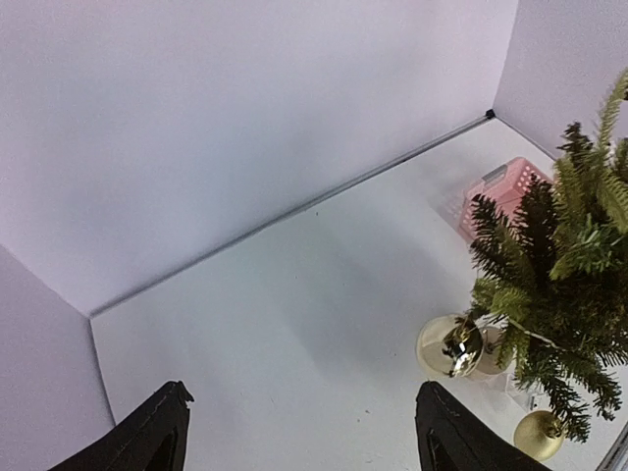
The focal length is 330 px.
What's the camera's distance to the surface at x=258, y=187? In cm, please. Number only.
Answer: 57.6
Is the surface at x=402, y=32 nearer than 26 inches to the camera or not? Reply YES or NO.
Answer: YES
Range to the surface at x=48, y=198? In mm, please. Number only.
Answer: 363
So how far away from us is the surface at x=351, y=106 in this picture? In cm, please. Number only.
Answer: 56.0
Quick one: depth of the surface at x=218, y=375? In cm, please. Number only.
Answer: 46.1
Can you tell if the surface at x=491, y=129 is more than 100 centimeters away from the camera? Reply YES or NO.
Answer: NO
